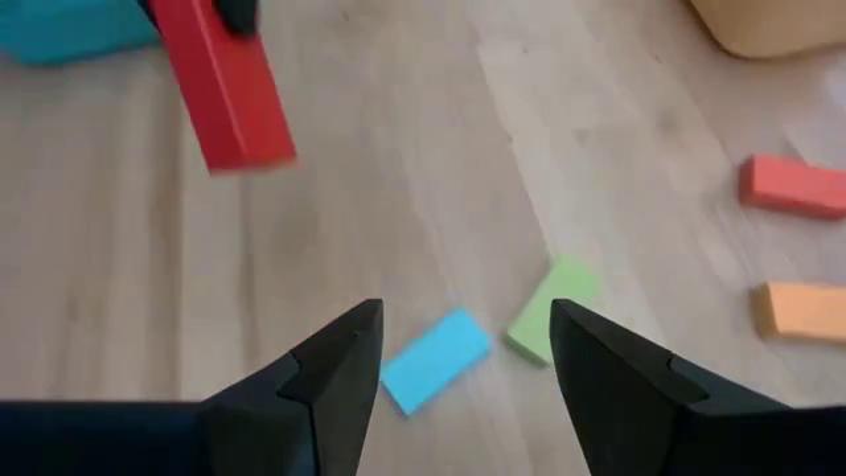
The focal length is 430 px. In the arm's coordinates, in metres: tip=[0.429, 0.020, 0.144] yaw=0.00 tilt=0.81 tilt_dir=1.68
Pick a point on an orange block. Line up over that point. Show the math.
Orange block: pixel (797, 310)
Going straight down, the gripper lands at: (472, 383)
Offset right in the image ≈ 0.179 m
Offset up in the image ≈ 0.036 m
Image right, in the arm's axes = (cos(yaw), sin(yaw)) = (cos(0.00), sin(0.00)) = (1.000, 0.000)
Image up, in the arm's axes = (-sin(yaw), cos(yaw)) = (0.000, 1.000)
Move = offset right × image right + offset up × image up = 0.179 × (1.000, 0.000) + 0.036 × (0.000, 1.000) = (0.179, 0.036) m
Goal = tip + move = (0.429, 0.020) + (0.179, 0.036) = (0.608, 0.056) m
Length of the move = √(0.179² + 0.036²) = 0.183 m
Lined up already (within 0.02 m)? 0.183 ≥ 0.02, so no
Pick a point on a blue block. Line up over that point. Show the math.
Blue block: pixel (451, 348)
Going straight down, the gripper lands at: (472, 383)
Offset right in the image ≈ -0.011 m
Offset up in the image ≈ 0.016 m
Image right, in the arm's axes = (cos(yaw), sin(yaw)) = (cos(0.00), sin(0.00)) = (1.000, 0.000)
Image up, in the arm's axes = (-sin(yaw), cos(yaw)) = (0.000, 1.000)
Move = offset right × image right + offset up × image up = -0.011 × (1.000, 0.000) + 0.016 × (0.000, 1.000) = (-0.011, 0.016) m
Goal = tip + move = (0.429, 0.020) + (-0.011, 0.016) = (0.418, 0.036) m
Length of the move = √((-0.011)² + 0.016²) = 0.019 m
Lined up already (within 0.02 m)? 0.019 < 0.02, so yes
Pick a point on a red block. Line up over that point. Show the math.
Red block: pixel (225, 77)
Going straight down, the gripper lands at: (472, 383)
Offset right in the image ≈ -0.067 m
Offset up in the image ≈ 0.064 m
Image right, in the arm's axes = (cos(yaw), sin(yaw)) = (cos(0.00), sin(0.00)) = (1.000, 0.000)
Image up, in the arm's axes = (-sin(yaw), cos(yaw)) = (0.000, 1.000)
Move = offset right × image right + offset up × image up = -0.067 × (1.000, 0.000) + 0.064 × (0.000, 1.000) = (-0.067, 0.064) m
Goal = tip + move = (0.429, 0.020) + (-0.067, 0.064) = (0.362, 0.084) m
Length of the move = √((-0.067)² + 0.064²) = 0.093 m
Lined up already (within 0.02 m)? 0.093 ≥ 0.02, so no
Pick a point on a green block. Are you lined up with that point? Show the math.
Green block: pixel (571, 283)
Going straight down, the gripper lands at: (472, 383)
Offset right in the image ≈ 0.060 m
Offset up in the image ≈ 0.054 m
Image right, in the arm's axes = (cos(yaw), sin(yaw)) = (cos(0.00), sin(0.00)) = (1.000, 0.000)
Image up, in the arm's axes = (-sin(yaw), cos(yaw)) = (0.000, 1.000)
Move = offset right × image right + offset up × image up = 0.060 × (1.000, 0.000) + 0.054 × (0.000, 1.000) = (0.060, 0.054) m
Goal = tip + move = (0.429, 0.020) + (0.060, 0.054) = (0.489, 0.074) m
Length of the move = √(0.060² + 0.054²) = 0.081 m
Lined up (within 0.02 m)? 0.081 ≥ 0.02, so no
